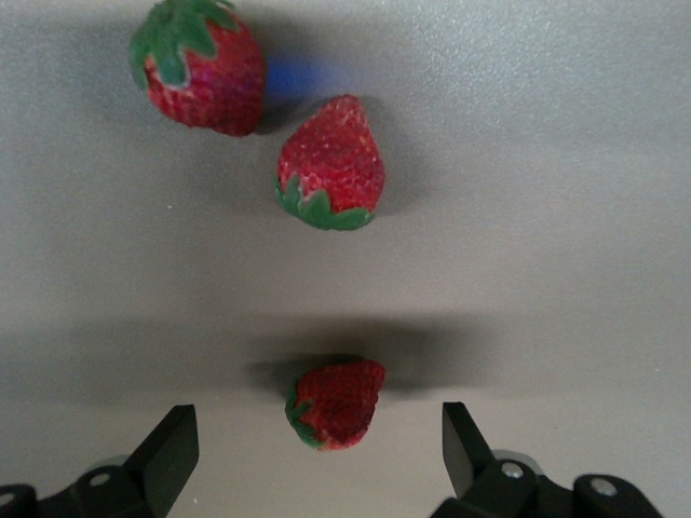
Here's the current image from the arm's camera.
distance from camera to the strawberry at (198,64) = 9.3 centimeters
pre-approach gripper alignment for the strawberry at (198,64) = 2.3 centimeters left; 11.1 centimeters up
